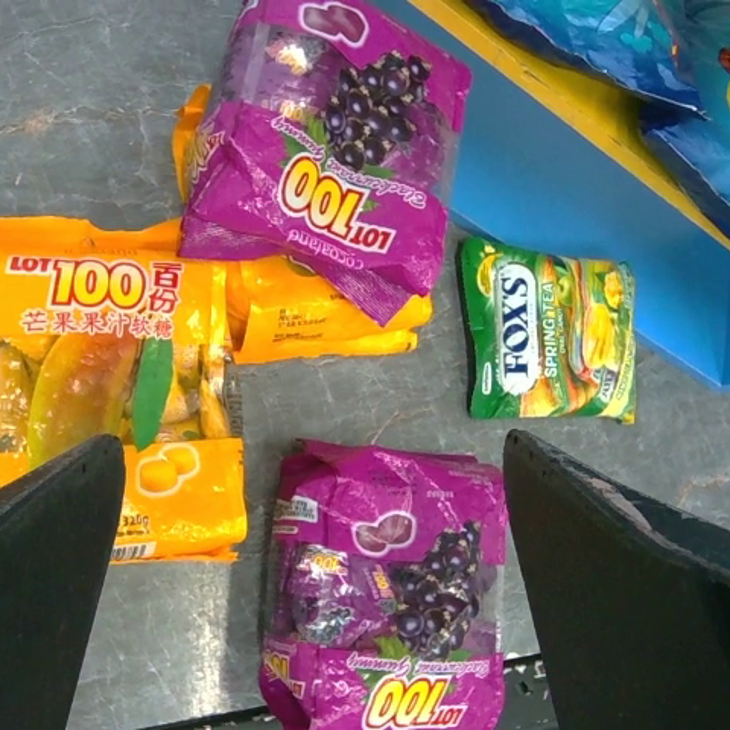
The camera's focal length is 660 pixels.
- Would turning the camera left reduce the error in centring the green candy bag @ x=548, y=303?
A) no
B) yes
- A
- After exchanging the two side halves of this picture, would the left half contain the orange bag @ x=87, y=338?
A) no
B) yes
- A
